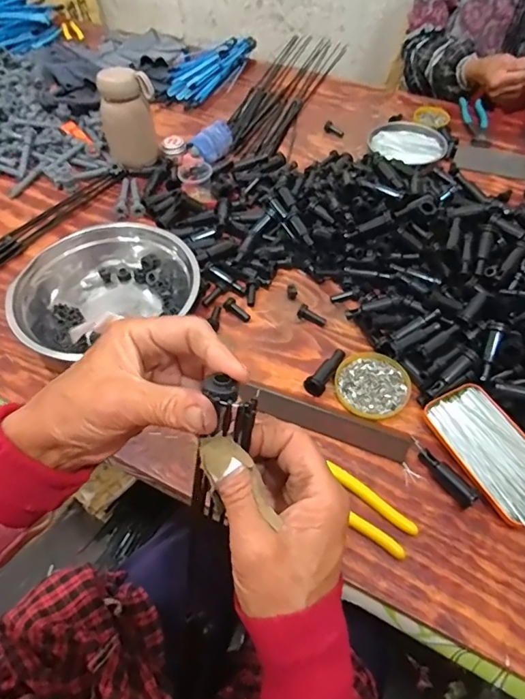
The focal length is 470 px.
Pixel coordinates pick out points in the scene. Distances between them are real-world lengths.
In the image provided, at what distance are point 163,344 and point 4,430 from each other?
0.344ft

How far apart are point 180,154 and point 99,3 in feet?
5.729

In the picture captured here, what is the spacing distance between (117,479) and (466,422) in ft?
2.821

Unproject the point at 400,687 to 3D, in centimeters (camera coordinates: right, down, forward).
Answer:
(29.5, 72.2, 101.0)

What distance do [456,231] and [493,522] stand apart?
353 millimetres

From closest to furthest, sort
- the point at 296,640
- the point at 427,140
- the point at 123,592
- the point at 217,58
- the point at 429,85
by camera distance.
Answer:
the point at 296,640 < the point at 123,592 < the point at 427,140 < the point at 217,58 < the point at 429,85

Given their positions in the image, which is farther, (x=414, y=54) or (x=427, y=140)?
(x=414, y=54)

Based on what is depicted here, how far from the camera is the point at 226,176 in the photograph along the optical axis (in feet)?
2.493

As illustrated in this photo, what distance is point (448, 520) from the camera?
1.510 feet

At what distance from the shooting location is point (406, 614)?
1.367 feet

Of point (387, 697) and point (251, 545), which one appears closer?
point (251, 545)

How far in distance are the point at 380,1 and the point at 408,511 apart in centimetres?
178.5

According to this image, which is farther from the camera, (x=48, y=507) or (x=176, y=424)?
(x=48, y=507)

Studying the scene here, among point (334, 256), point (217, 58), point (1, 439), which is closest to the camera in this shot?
point (1, 439)

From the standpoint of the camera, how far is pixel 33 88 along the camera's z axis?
0.901m

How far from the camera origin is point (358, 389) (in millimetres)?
543

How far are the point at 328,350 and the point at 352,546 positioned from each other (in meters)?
0.227

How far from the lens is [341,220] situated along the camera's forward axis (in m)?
0.659

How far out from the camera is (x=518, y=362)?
1.710ft

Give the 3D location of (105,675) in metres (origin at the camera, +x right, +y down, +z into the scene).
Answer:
(-0.138, 0.286, 0.414)

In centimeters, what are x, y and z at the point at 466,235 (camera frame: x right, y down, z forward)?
(26.1, -14.6, 60.5)

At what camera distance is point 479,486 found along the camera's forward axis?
47.0 centimetres

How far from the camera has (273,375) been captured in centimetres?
55.9
